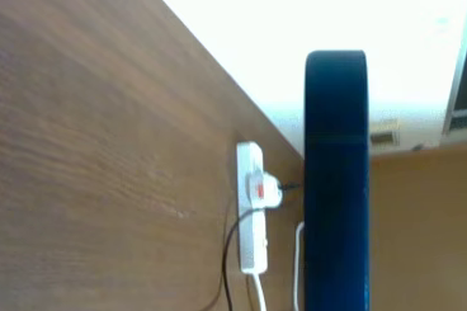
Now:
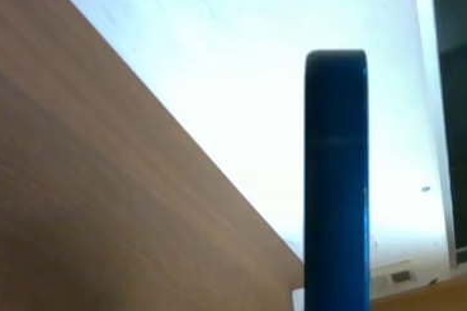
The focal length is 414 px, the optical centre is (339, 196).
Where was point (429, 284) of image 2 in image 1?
[412, 150]
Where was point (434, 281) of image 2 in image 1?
[419, 146]
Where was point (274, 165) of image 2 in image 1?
out of view
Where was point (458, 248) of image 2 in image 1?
[457, 110]
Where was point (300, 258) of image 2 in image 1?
[253, 101]
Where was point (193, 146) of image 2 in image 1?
out of view
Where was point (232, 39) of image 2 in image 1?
out of view
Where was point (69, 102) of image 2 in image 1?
out of view
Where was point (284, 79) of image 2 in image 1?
out of view
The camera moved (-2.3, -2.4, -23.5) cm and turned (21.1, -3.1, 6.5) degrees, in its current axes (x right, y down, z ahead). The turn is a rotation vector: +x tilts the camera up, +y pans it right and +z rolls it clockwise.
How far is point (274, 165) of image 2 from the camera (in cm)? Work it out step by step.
Same point in image 1: out of view, so can't triangulate
Estimated depth ~ 71.4 cm
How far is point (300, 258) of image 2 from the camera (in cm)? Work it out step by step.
Same point in image 1: (253, 101)
Lens distortion: small
With the camera's turn undone = (253, 101) rotated by (-21.1, 3.1, -6.5) degrees = (276, 264)
Shift in x = 276 - 300 = -24 px
Pixels from centre = 276 - 339 = -63 px
Depth = (focal length * move right - pixels from centre * move ahead) / shift = (414 * (-2.3) - (-63) * (-23.5)) / (-24) = (-952.2 - 1480.5) / (-24) = -2432.7 / (-24) = 101.4 cm
